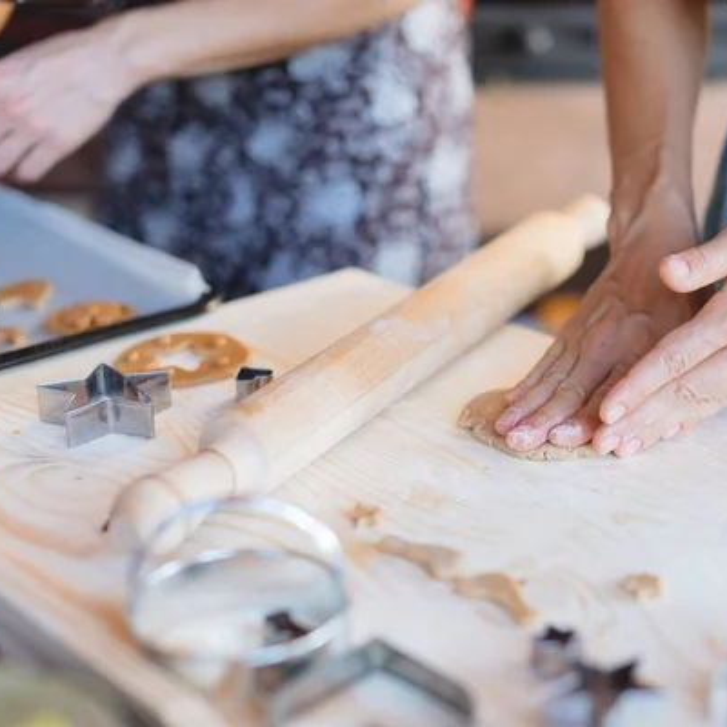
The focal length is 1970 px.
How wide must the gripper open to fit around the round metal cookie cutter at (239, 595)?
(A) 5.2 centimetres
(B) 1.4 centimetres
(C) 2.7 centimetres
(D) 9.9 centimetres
(D) 9.9 centimetres
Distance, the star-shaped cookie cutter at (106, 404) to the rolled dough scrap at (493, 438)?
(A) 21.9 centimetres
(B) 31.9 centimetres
(A) 21.9 centimetres
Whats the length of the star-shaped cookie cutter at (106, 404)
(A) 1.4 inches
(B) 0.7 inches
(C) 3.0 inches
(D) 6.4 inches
(C) 3.0 inches
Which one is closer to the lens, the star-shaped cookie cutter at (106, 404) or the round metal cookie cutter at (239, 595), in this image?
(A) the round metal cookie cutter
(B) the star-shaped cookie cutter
(A) the round metal cookie cutter
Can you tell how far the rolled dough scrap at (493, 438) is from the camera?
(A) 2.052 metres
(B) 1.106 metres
(B) 1.106 metres
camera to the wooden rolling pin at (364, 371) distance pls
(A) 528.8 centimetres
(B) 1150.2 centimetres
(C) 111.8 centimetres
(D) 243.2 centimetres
(C) 111.8 centimetres
